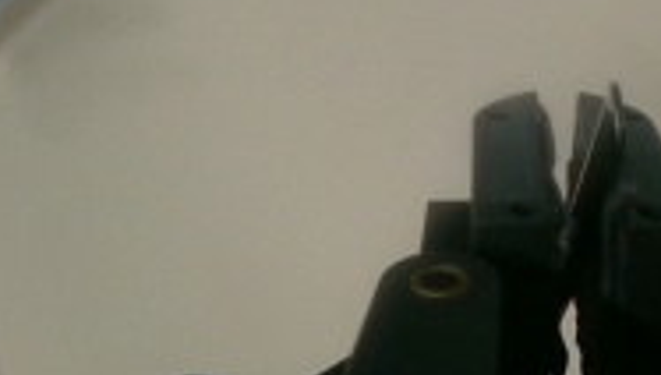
Input: Does the gap between the lens and the spot at column 171, row 90 exceed 60 cm? Yes or no?
Output: No
Input: what depth is the point at column 577, row 224 at
Use centimeters.
Output: 8.2 cm
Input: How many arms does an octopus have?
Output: An octopus has eight arms.
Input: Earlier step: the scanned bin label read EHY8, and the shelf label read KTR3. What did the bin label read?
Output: The bin label read EHY8.
Input: Please report the distance between the lens and the point at column 641, row 1. Use centimeters.
Output: 20.7 cm
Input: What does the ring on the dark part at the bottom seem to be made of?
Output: It seems to be made of brass-coloured metal.
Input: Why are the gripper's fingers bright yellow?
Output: The gripper's fingers aren't bright yellow; they are dark grey or black.
Input: Compute the norm of the vector from the point at column 577, row 224 to the spot at column 171, row 90. Use centimeters.
Output: 23.4 cm
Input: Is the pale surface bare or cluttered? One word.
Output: Bare
